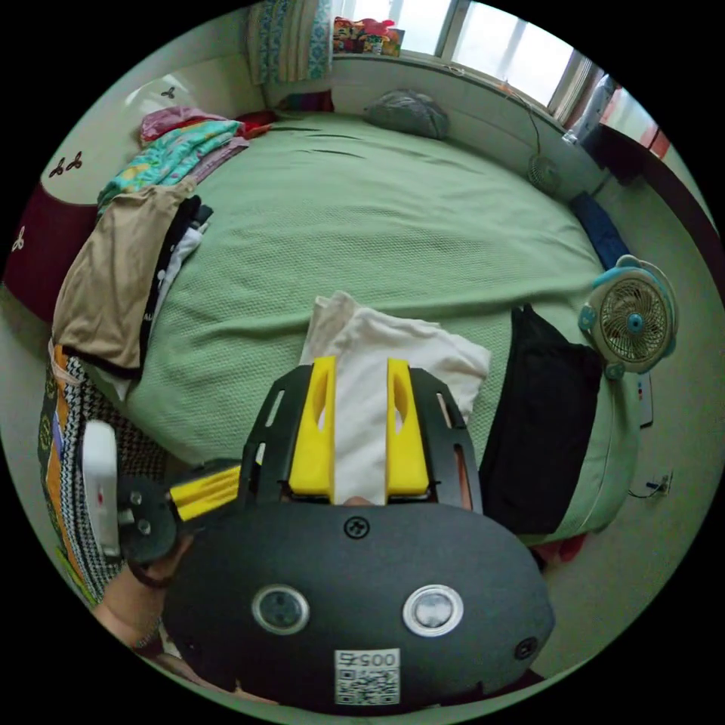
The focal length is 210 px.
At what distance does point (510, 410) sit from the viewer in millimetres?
302

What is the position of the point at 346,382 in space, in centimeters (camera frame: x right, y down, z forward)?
(-2.1, 2.3, 30.7)

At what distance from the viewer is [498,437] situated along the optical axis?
0.291 meters

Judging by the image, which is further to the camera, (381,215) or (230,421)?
(381,215)

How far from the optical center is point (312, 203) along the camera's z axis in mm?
412

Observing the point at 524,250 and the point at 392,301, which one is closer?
the point at 392,301

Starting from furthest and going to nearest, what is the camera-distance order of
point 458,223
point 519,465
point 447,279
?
1. point 458,223
2. point 447,279
3. point 519,465

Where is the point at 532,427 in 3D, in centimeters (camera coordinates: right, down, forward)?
(30.9, 11.1, 29.7)

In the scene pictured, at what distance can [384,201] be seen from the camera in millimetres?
435

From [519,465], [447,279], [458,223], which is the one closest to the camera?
[519,465]

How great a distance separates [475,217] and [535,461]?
24.51 inches

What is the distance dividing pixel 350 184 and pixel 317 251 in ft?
0.946

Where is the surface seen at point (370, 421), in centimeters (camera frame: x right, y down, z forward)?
(1.4, 7.9, 29.4)

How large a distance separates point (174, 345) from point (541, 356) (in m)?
0.715

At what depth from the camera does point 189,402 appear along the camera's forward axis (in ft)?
0.963

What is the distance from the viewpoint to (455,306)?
34.3 centimetres

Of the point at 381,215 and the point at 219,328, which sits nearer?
the point at 219,328

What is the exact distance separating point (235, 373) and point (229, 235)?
1.057 ft

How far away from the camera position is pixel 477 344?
1.116 feet

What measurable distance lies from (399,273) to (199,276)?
407 mm

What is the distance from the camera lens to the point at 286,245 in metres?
0.367

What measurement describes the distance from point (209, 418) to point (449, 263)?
1.780 feet

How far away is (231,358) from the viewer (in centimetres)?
31.3
